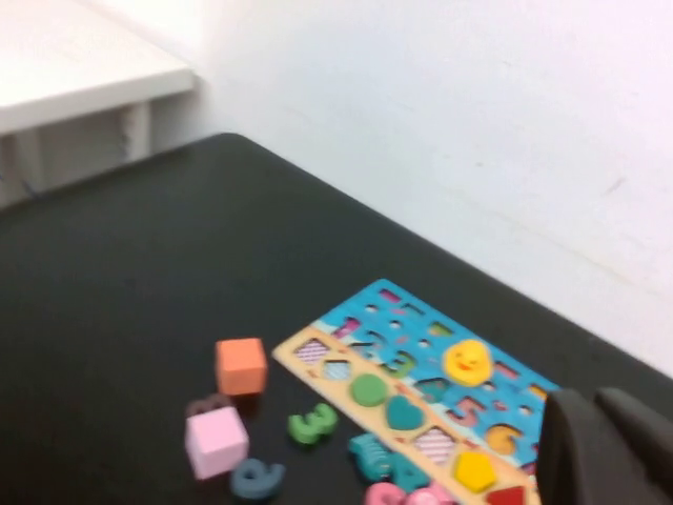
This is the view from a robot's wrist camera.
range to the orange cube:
566 mm
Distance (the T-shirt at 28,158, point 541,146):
T-shirt not visible
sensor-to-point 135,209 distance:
787 mm
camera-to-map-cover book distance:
Not in frame
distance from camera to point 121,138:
1092 mm
